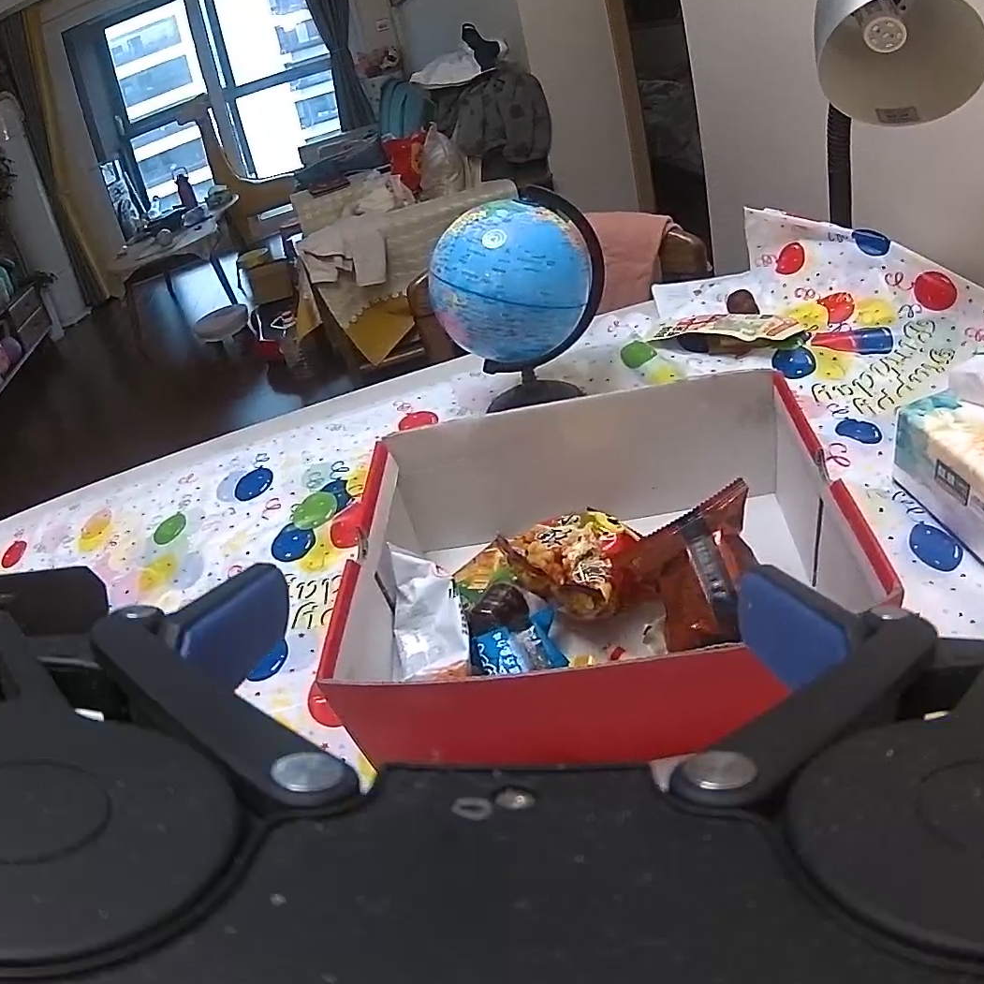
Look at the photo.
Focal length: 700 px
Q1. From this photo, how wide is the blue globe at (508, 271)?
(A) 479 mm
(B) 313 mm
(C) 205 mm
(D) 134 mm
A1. D

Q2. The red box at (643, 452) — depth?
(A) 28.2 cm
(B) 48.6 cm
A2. B

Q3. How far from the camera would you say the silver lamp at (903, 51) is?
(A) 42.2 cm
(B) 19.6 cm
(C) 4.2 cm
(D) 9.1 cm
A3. A

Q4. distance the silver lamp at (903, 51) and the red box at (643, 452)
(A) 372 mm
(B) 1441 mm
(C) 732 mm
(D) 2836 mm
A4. A

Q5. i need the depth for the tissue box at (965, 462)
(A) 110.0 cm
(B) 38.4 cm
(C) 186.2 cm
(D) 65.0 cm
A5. B

